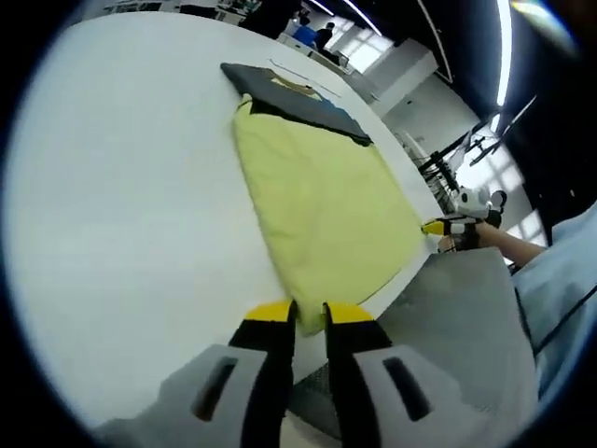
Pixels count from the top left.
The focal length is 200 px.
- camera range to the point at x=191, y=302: 0.09 m
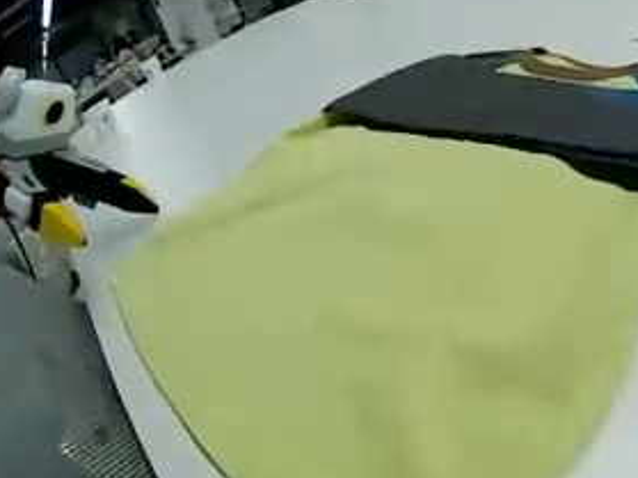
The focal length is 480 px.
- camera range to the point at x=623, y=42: 0.42 m
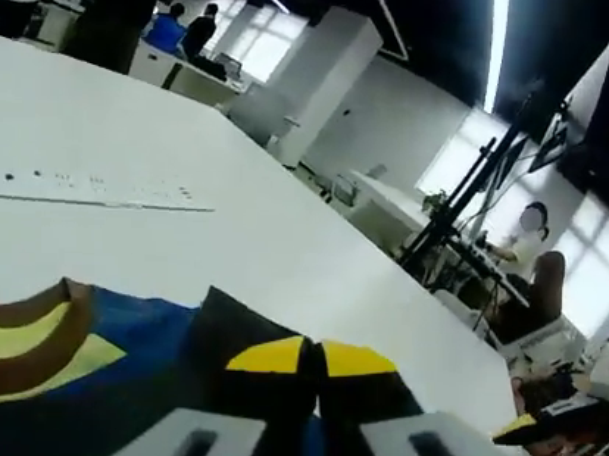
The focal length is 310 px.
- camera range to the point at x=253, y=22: 5.22 m
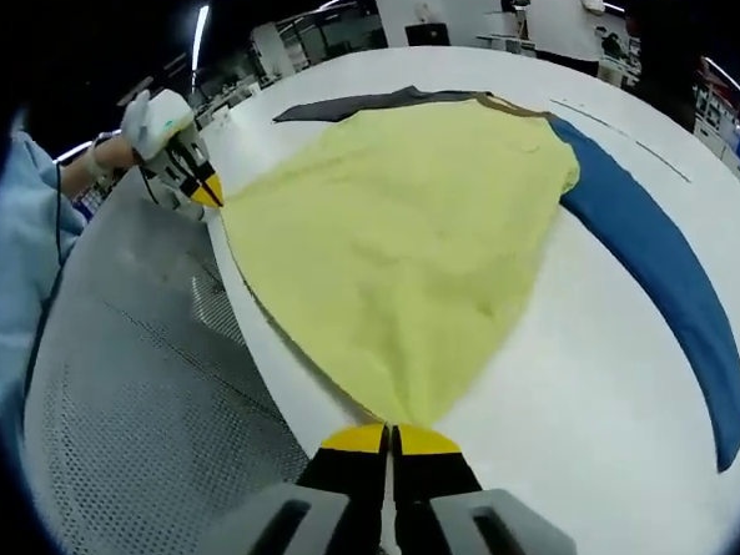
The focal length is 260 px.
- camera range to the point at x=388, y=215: 0.20 m
